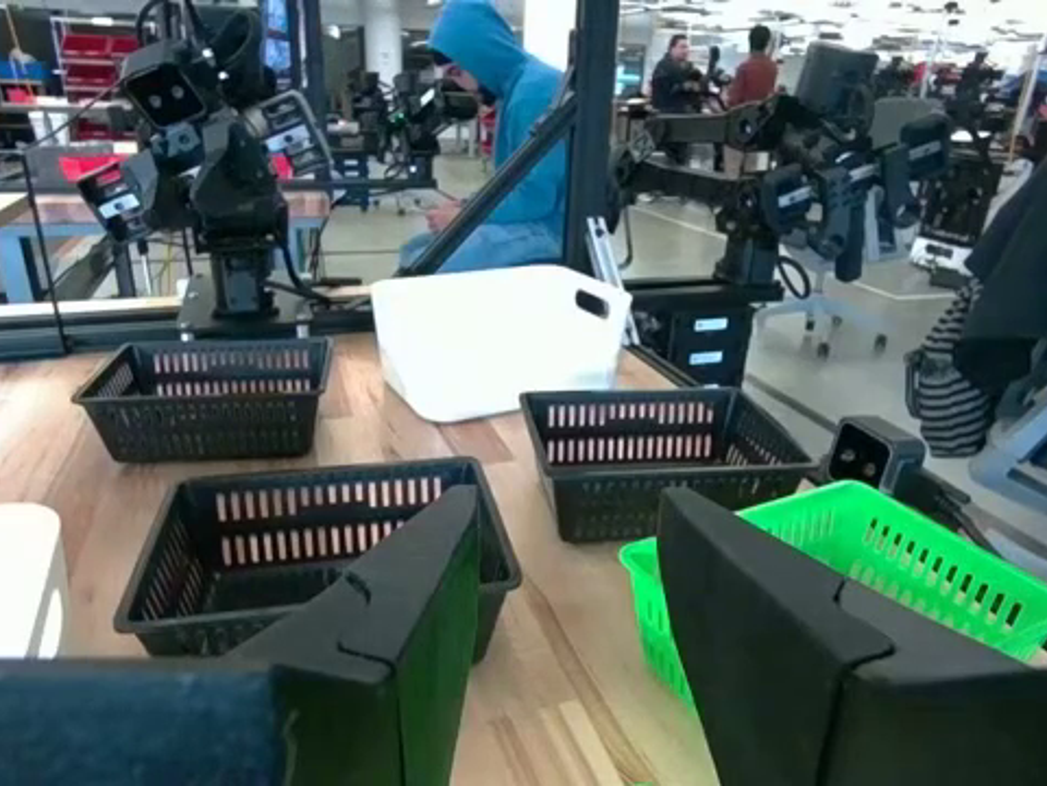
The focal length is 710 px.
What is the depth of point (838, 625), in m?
0.065
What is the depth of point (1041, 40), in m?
2.722
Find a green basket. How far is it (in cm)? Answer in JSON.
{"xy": [840, 522], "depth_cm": 36.0}
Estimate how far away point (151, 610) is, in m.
0.291
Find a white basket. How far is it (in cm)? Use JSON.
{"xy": [472, 348], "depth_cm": 54.7}
